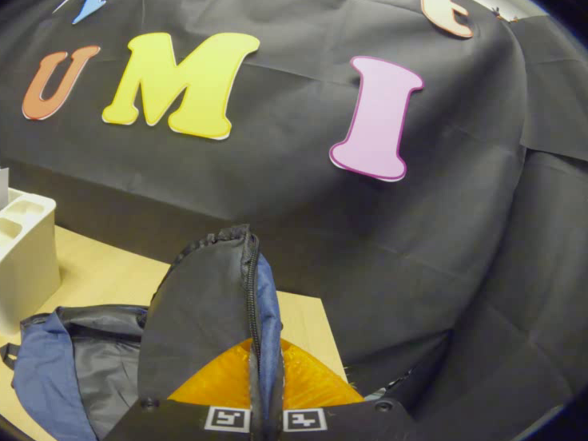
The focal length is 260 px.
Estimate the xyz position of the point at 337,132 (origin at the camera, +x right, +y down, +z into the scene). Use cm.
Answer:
(9.1, -20.5, 50.5)

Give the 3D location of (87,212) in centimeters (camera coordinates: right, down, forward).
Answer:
(-54.7, -4.0, 54.4)

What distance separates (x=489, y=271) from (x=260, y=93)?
684mm

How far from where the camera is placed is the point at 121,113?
0.48 m

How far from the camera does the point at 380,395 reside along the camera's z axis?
2.179 ft

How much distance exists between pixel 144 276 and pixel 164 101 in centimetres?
46.6

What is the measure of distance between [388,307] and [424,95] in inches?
22.79

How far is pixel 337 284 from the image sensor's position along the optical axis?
1.989 ft

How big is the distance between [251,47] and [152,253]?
613 millimetres

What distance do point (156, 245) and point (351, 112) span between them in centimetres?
56.3

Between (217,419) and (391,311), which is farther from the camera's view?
(391,311)

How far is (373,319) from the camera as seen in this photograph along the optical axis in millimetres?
621

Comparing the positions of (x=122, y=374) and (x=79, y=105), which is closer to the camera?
(x=122, y=374)

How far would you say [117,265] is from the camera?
52.3 cm

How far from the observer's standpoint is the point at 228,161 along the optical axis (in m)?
0.53

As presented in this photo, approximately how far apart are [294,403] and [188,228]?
0.55m

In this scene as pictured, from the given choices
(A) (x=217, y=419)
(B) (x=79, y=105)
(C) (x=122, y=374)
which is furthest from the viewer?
(B) (x=79, y=105)

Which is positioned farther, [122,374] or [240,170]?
[240,170]

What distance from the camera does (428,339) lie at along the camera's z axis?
59.6 cm

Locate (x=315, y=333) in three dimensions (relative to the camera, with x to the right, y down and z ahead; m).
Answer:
(0.052, 0.278, 0.528)

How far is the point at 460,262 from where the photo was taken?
0.54m

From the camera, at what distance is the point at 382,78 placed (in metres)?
0.47

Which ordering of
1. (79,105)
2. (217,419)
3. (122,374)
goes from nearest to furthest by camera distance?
(217,419)
(122,374)
(79,105)
